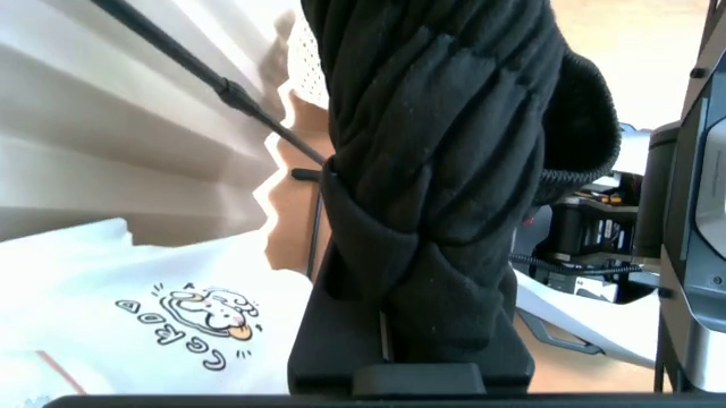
Pick the farther one: pixel 204,94 or pixel 687,138.
Answer:
pixel 204,94
Give the depth of pixel 143,95 relative to the camera.
Answer:
approx. 27.0 inches
How far does the camera sit from pixel 602,45?
Answer:
approx. 45.5 inches
From the viewpoint of this shot, is pixel 256,193 under 110 inches away?
Answer:
yes
Report the depth difference of pixel 135,190 with respect to pixel 692,232.
Answer:
approx. 14.6 inches
